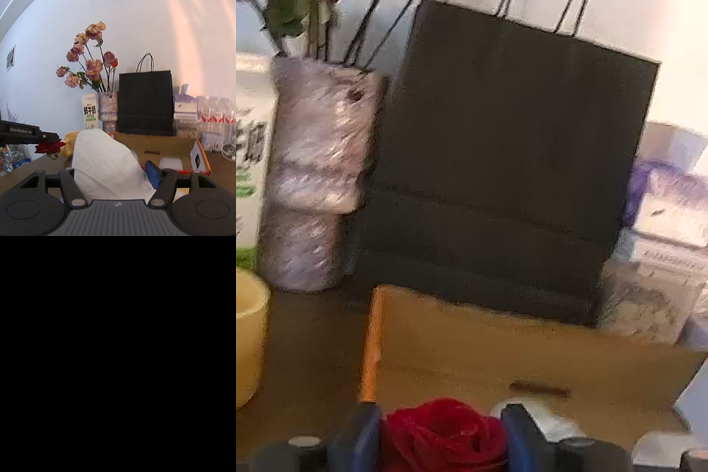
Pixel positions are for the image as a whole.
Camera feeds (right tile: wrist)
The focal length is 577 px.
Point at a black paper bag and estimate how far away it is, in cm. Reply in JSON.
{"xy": [502, 177], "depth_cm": 57.3}
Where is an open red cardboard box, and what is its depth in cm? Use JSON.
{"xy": [525, 370], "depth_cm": 51.3}
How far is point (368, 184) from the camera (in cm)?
58.9
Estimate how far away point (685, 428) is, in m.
0.512
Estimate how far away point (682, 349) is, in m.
0.519
